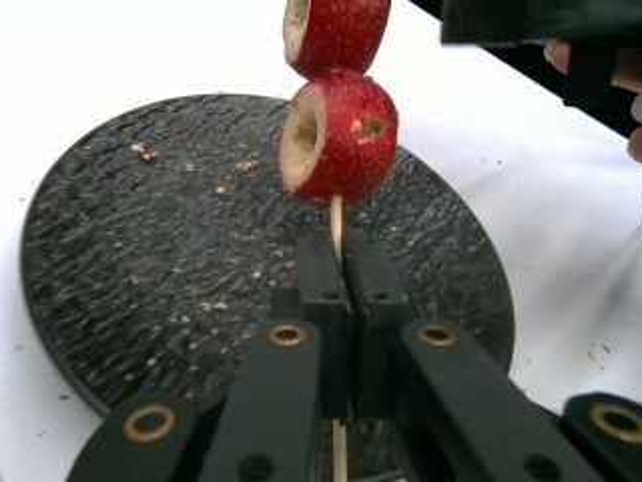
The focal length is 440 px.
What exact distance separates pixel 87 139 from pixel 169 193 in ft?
0.144

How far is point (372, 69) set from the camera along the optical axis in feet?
1.258

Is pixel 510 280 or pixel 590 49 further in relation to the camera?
pixel 510 280

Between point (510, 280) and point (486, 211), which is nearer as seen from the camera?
point (510, 280)

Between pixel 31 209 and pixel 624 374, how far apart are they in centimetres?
27.9

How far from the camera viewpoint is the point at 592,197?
339mm

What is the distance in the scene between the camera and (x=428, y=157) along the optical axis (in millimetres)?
309

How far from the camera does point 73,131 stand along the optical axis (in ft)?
0.732

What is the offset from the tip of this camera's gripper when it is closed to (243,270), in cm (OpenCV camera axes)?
(-3.6, 0.6, 7.2)

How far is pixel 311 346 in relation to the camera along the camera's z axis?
0.069 metres

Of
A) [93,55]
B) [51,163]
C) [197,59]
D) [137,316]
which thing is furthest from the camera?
[197,59]

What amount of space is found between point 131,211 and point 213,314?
5.9 cm

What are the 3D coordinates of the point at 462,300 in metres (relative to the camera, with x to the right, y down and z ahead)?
(0.063, 0.027, 0.202)

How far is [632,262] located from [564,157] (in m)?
0.114

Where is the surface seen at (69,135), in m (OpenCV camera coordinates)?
(-0.134, -0.056, 0.220)

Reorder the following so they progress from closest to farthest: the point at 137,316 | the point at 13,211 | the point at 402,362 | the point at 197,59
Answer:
the point at 402,362 < the point at 137,316 < the point at 13,211 < the point at 197,59

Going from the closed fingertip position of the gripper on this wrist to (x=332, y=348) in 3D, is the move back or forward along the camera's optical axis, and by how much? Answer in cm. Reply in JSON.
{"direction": "back", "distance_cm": 3.3}

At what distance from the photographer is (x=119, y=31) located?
30.5 cm

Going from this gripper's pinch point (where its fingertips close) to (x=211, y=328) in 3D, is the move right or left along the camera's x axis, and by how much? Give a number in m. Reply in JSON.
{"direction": "left", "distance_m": 0.043}

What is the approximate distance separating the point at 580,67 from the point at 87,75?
266 millimetres

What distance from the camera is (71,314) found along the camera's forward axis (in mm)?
138

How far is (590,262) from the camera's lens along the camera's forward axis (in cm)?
28.2

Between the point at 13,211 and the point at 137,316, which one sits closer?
the point at 137,316

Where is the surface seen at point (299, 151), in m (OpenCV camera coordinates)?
(-0.005, -0.021, 0.105)

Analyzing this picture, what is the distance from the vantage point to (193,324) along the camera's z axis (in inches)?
6.24

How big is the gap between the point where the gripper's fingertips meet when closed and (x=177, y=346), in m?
0.071

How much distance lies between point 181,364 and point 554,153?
0.350 m
